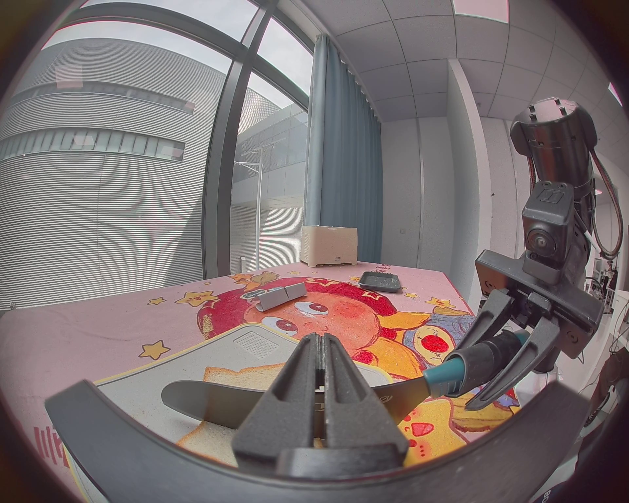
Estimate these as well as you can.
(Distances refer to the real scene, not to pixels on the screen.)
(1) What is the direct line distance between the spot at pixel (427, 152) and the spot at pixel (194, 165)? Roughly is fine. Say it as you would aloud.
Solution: One hundred sixteen inches.
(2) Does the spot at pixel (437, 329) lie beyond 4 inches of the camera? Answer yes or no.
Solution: Yes.
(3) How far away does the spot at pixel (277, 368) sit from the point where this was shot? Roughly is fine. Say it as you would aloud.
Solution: Five inches.
